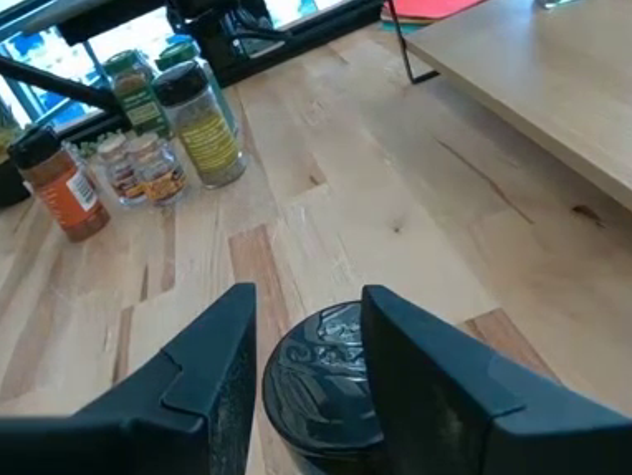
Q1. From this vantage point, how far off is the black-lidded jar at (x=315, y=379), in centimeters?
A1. 12.6 cm

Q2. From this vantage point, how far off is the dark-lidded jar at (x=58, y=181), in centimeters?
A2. 47.2 cm

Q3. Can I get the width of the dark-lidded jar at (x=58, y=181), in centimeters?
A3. 4.2 cm

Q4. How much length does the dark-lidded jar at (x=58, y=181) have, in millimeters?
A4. 107 mm

